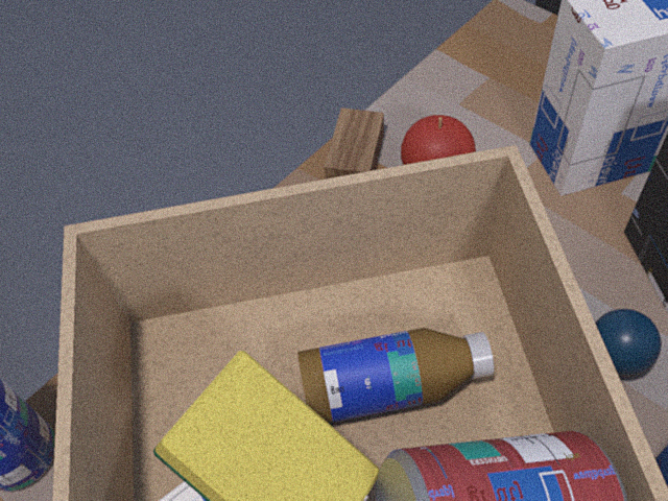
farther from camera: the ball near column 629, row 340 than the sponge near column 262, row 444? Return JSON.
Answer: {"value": true}
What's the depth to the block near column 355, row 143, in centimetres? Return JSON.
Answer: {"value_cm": 62.3}
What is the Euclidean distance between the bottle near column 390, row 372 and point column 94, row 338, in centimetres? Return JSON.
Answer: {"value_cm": 19.0}
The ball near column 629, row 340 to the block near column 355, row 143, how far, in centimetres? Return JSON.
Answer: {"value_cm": 27.2}
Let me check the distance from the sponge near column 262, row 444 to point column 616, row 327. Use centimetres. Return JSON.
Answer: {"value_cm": 25.7}
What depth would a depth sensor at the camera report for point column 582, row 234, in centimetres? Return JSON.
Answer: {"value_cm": 58.6}
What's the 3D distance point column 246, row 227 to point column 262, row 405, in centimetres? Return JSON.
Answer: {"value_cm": 14.8}
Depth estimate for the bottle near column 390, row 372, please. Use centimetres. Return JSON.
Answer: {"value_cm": 47.3}
